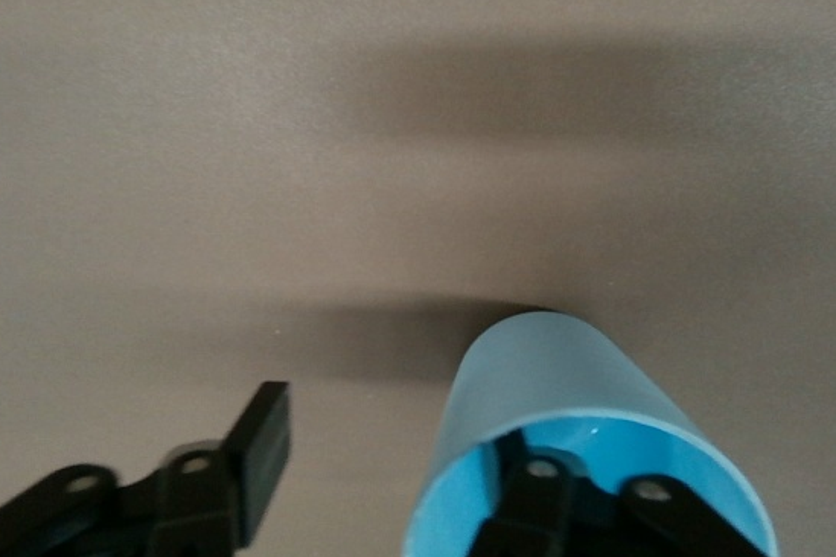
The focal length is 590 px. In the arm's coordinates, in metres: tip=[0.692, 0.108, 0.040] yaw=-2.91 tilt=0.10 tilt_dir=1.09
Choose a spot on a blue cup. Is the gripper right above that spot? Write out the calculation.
Blue cup: pixel (542, 375)
Going straight down, the gripper lands at: (397, 371)
Offset right in the picture ≈ 0.042 m
Offset up in the picture ≈ 0.025 m
Picture right, in the arm's axes = (cos(yaw), sin(yaw)) = (cos(-2.91), sin(-2.91)) = (-0.973, -0.230)
Picture up, in the arm's axes = (-sin(yaw), cos(yaw)) = (0.230, -0.973)
Move = offset right × picture right + offset up × picture up = 0.042 × (-0.973, -0.230) + 0.025 × (0.230, -0.973) = (-0.035, -0.034) m
Goal = tip + move = (0.692, 0.108) + (-0.035, -0.034) = (0.657, 0.074) m
Distance to move = √((-0.035)² + (-0.034)²) = 0.049 m
Lined up (within 0.02 m)? 0.049 ≥ 0.02, so no
